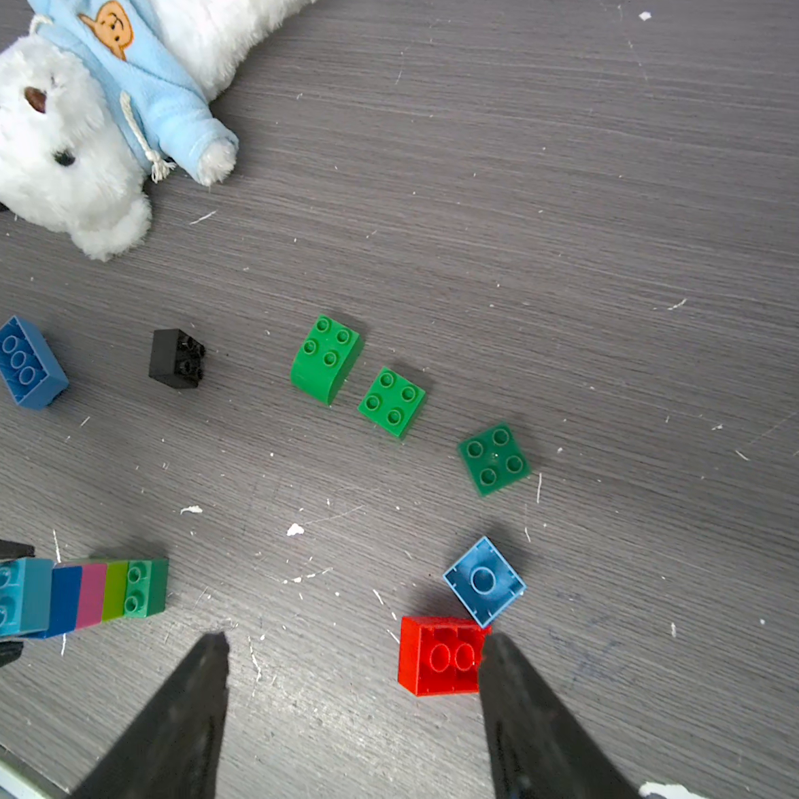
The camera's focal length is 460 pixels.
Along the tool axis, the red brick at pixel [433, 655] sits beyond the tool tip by 95 millimeters.
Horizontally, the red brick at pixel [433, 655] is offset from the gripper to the right.
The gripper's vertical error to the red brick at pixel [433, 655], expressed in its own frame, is 133 millimeters down.
